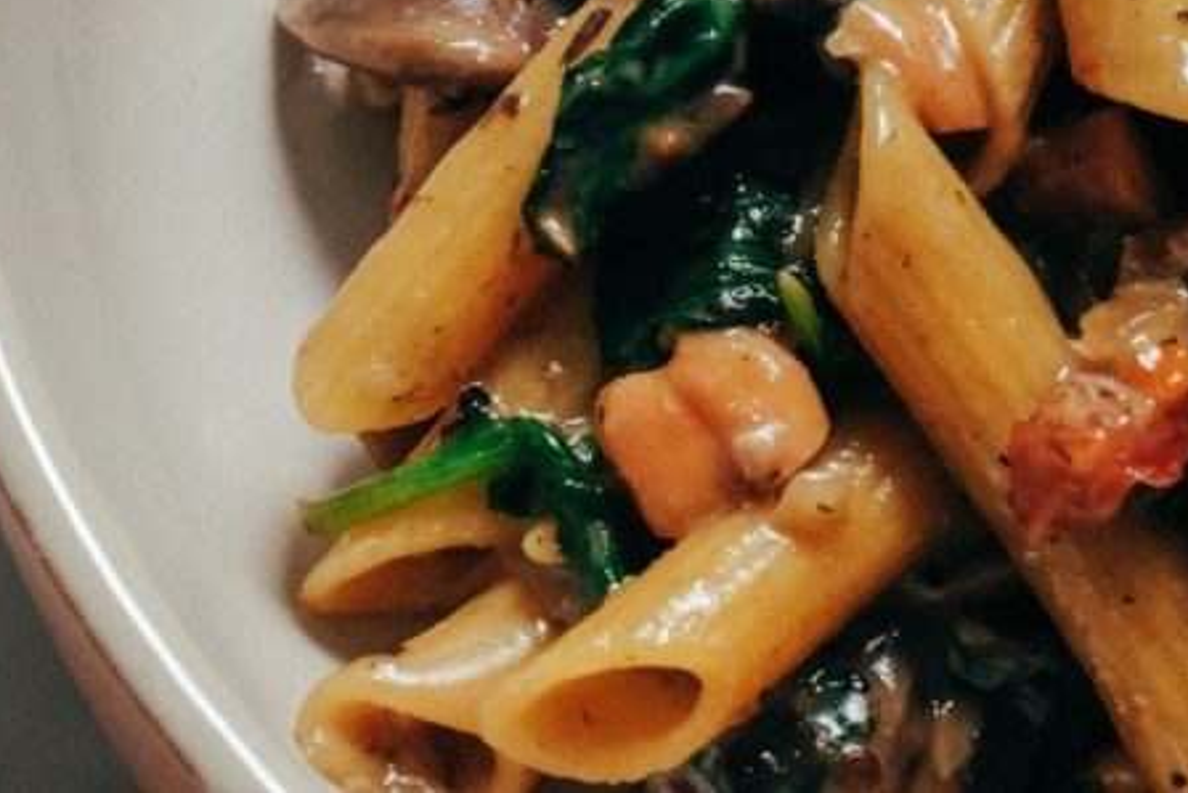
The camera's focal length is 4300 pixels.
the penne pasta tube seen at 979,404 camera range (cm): 26.4
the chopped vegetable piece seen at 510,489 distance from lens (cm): 27.9
